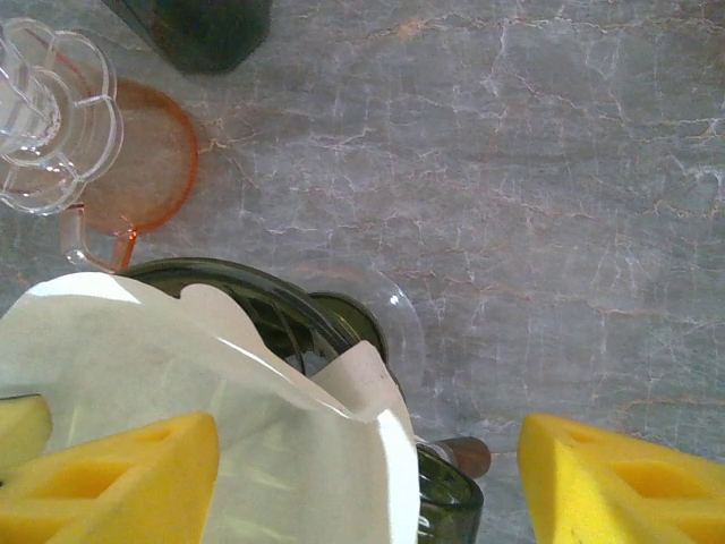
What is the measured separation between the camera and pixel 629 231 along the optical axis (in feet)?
0.884

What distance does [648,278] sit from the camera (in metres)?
0.267

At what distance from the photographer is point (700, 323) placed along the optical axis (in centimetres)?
26.3

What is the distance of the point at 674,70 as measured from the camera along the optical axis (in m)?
0.269

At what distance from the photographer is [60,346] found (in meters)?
0.104

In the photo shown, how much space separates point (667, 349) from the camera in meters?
0.264

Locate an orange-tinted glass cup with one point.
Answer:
[147,159]

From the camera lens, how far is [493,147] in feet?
0.923

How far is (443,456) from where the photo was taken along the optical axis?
0.613ft

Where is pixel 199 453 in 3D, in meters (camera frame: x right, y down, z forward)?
(-0.032, 0.036, 0.084)

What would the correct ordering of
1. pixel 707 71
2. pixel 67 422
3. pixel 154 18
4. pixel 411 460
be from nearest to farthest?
pixel 411 460 → pixel 67 422 → pixel 154 18 → pixel 707 71

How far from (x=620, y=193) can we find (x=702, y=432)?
0.494 feet

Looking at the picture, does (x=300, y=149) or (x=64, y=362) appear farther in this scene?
(x=300, y=149)

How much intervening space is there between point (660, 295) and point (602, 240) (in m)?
0.047

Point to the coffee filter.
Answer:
(170,374)

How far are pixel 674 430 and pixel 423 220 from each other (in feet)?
0.646

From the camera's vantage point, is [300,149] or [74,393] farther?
[300,149]

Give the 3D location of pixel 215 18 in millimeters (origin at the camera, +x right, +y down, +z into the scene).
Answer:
(-90, -148, 261)

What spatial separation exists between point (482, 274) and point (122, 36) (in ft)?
1.001
